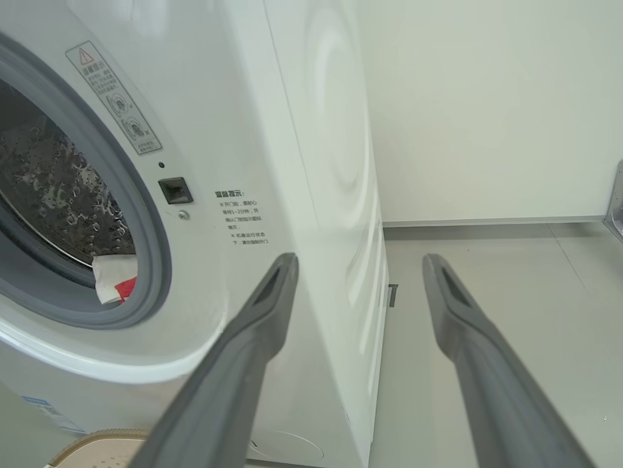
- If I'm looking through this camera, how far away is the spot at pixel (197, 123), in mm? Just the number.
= 223
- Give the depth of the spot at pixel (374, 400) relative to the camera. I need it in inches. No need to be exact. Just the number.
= 21
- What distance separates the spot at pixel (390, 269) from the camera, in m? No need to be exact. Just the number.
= 0.91
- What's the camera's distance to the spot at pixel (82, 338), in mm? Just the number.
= 445
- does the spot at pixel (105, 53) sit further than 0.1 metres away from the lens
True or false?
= True
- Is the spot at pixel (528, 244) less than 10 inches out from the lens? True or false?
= False
